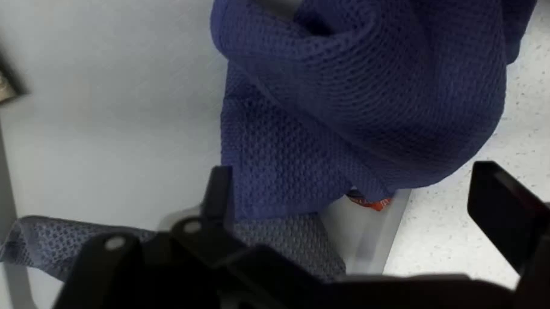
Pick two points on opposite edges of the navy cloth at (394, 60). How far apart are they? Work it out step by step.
Physical size ≈ 18.0 cm
Opposite edges: (227, 75), (518, 50)
Apparent size = sqrt((518 - 227)^2 + (75 - 50)^2) = 292 px
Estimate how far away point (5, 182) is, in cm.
31.0
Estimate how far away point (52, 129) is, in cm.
29.6
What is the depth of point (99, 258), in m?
0.100
